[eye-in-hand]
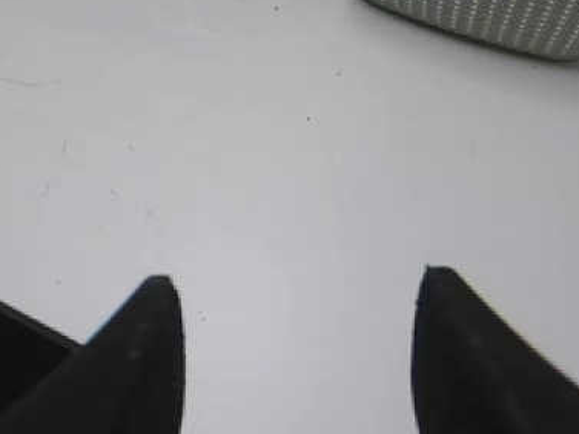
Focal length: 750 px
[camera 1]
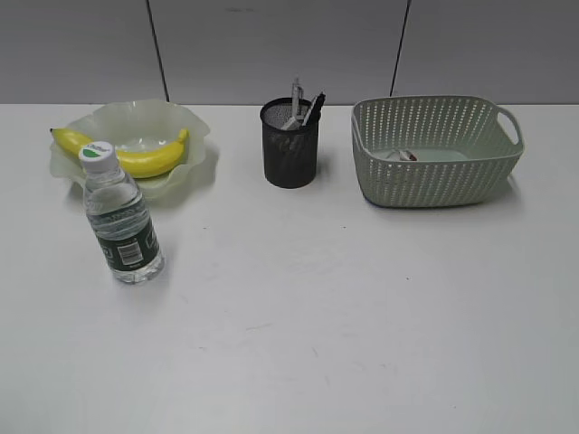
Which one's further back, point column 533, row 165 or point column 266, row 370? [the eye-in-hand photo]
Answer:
Point column 533, row 165 is the more distant one.
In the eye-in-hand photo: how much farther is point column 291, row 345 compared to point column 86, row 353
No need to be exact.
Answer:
It's 27 centimetres farther away.
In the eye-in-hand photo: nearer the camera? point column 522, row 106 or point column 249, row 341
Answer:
Should be point column 249, row 341.
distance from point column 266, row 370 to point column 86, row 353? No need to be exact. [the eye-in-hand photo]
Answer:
27 centimetres or so.
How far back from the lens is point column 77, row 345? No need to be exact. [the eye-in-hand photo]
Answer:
I'd estimate 37 centimetres.
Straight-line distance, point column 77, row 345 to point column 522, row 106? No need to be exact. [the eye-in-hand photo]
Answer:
I get 29 centimetres.
